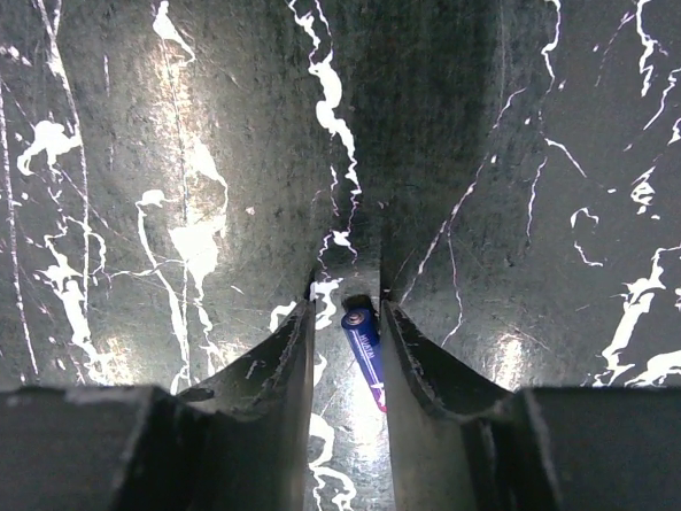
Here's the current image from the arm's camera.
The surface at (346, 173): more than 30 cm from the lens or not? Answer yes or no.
No
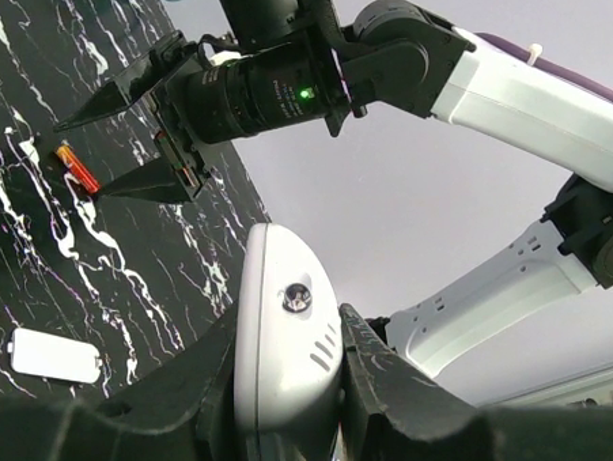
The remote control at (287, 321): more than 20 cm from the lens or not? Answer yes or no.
No
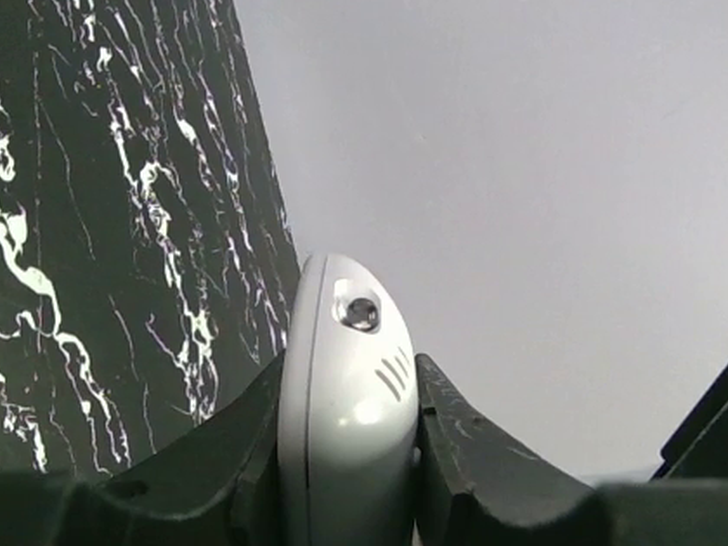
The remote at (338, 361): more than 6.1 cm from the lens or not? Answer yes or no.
Yes
